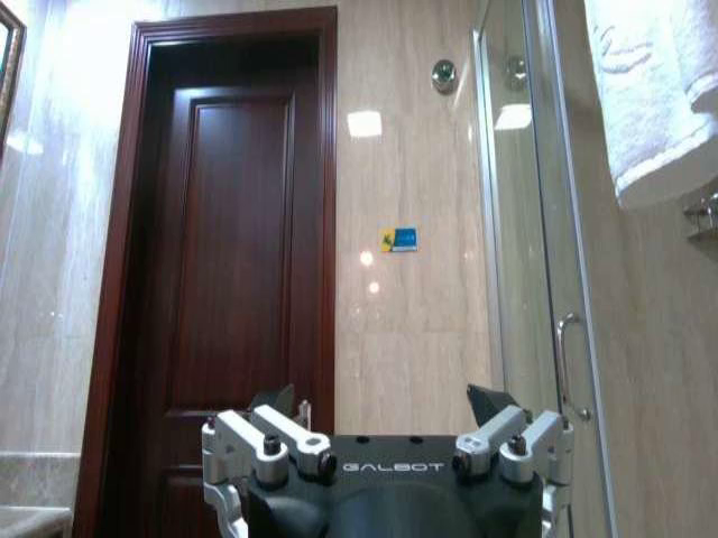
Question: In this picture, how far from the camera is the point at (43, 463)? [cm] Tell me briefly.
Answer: The point at (43, 463) has a depth from the camera of 112.3 centimeters.

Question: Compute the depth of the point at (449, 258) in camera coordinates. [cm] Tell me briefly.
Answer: The camera is separated from the point at (449, 258) by 120.6 centimeters.

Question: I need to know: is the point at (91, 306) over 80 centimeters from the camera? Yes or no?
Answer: Yes

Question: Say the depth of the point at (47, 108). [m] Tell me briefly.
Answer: The range from the camera to the point at (47, 108) is 1.381 meters.

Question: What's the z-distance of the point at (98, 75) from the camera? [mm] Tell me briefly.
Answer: Along the camera's viewing axis, the point at (98, 75) is 1398 millimeters out.

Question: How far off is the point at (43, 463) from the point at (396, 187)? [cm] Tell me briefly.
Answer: The distance of the point at (396, 187) from the point at (43, 463) is about 129.6 centimeters.

